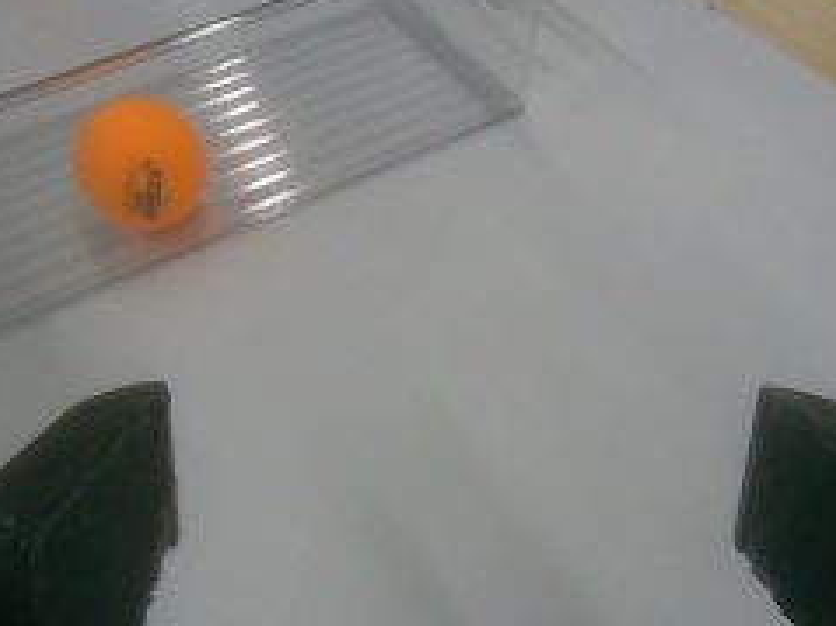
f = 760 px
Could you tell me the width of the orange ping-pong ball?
About 0.039m
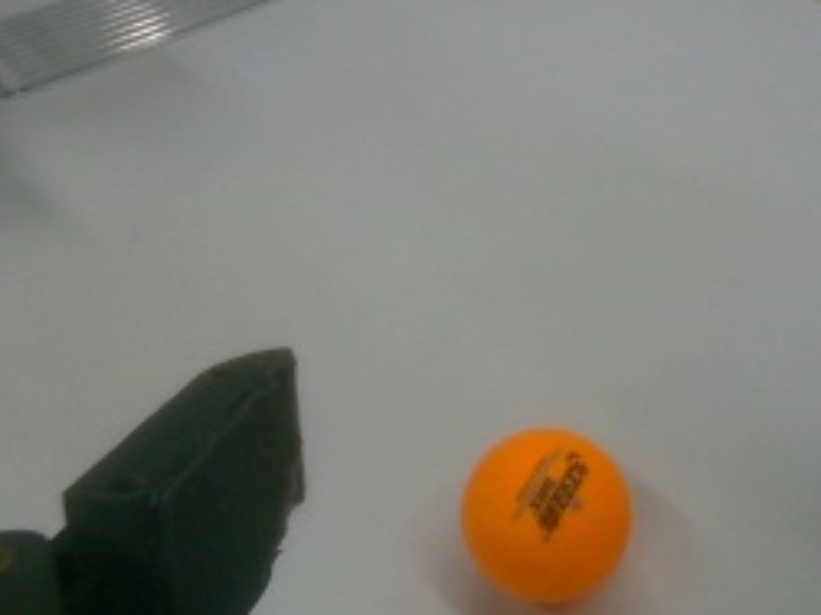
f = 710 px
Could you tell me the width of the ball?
About 0.037m
